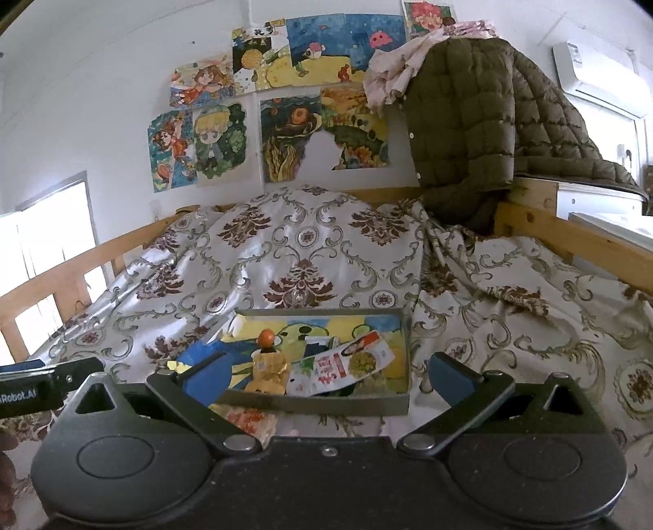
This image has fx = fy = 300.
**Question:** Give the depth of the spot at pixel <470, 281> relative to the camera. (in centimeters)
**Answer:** approximately 62.3 cm

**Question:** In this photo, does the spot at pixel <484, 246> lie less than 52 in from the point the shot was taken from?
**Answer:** yes

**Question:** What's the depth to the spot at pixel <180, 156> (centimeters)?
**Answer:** approximately 118.8 cm

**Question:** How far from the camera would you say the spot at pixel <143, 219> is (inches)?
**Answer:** approximately 50.8 in

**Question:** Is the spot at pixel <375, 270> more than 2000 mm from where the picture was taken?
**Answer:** no

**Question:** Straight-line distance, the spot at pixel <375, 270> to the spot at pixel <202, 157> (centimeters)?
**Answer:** approximately 96.6 cm

